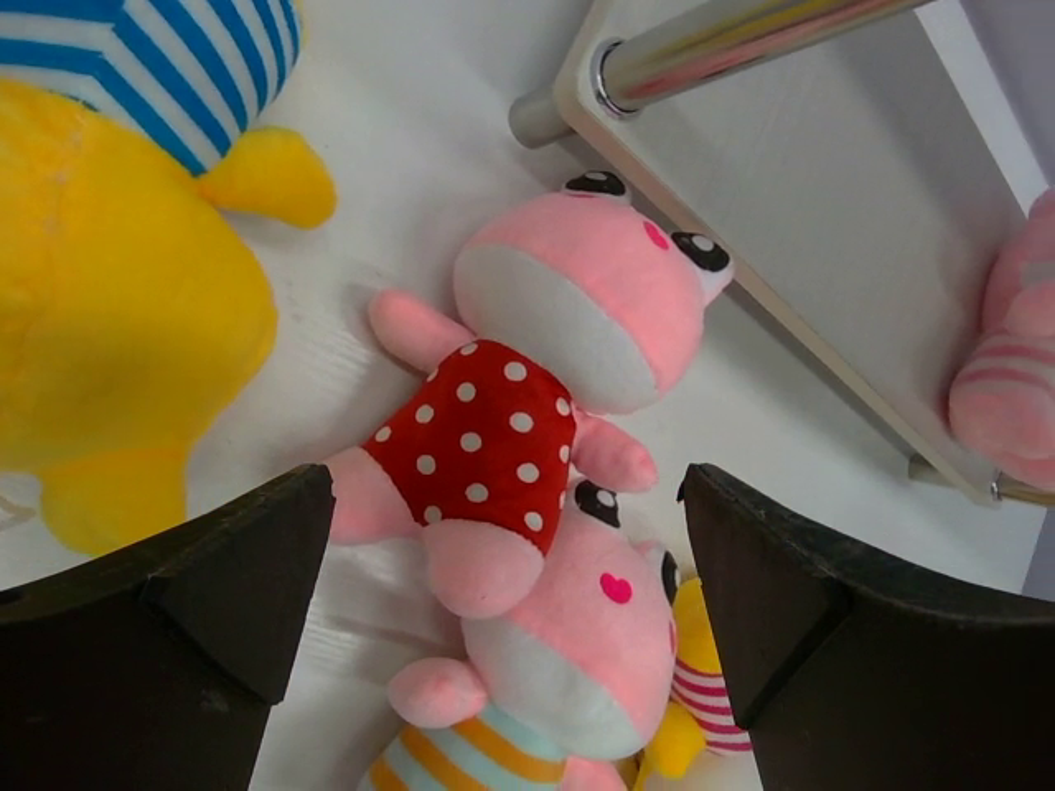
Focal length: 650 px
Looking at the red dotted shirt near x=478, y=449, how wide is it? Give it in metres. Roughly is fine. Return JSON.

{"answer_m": 0.07}

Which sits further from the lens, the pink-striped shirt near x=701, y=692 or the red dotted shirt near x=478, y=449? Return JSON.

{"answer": "pink-striped shirt"}

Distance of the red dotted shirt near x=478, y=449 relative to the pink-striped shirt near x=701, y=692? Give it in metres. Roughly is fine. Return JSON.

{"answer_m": 0.21}

